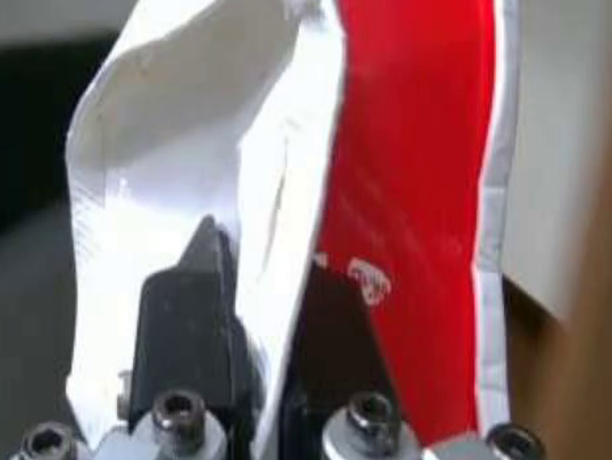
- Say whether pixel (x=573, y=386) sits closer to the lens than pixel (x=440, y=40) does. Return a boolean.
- false
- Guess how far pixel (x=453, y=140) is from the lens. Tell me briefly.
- Somewhere near 15.4 cm.
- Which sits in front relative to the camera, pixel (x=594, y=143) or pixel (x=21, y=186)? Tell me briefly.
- Pixel (x=594, y=143).
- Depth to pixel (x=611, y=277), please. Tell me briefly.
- I'd say 34.5 cm.
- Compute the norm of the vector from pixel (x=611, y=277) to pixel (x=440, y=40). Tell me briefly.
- About 22.9 cm.
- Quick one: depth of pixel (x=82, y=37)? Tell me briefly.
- Depth: 52.7 cm.
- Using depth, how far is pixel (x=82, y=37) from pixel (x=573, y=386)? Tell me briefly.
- About 40.9 cm.
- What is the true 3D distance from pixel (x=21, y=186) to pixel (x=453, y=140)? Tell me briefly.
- The distance is about 48.0 cm.
